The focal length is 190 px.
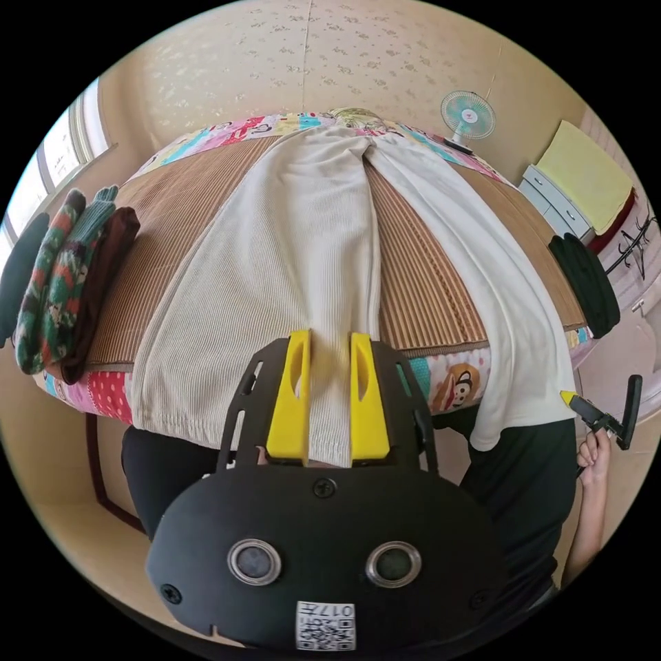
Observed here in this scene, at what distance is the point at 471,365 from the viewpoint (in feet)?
0.652

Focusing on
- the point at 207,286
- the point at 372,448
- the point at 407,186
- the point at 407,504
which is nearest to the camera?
the point at 407,504

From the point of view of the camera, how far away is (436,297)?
0.739 feet

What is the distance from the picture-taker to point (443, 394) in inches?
7.67

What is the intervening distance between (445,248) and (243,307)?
0.300 metres

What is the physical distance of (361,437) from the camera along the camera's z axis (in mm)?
67

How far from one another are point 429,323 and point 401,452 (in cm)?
18.2

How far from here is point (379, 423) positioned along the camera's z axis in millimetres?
71

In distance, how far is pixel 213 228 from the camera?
0.248 metres

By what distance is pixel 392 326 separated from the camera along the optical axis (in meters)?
0.205

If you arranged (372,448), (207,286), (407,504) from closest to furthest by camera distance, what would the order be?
1. (407,504)
2. (372,448)
3. (207,286)

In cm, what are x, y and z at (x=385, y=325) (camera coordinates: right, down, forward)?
(5.7, -1.3, 20.4)

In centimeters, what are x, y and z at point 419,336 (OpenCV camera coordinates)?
(9.6, -0.2, 20.3)

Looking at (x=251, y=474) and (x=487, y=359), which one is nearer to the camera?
(x=251, y=474)

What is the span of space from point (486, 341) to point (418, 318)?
0.104 meters

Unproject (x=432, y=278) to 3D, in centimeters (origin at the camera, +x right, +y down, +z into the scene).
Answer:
(13.5, -8.0, 23.7)

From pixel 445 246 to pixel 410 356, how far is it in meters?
0.202

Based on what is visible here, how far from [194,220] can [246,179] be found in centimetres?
14.6

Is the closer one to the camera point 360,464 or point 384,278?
point 360,464

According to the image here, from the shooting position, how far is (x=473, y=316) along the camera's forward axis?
218mm

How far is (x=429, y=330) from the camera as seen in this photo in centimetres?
20.6

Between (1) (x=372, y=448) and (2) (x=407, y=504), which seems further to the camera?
(1) (x=372, y=448)

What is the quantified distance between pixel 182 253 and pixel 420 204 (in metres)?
0.421
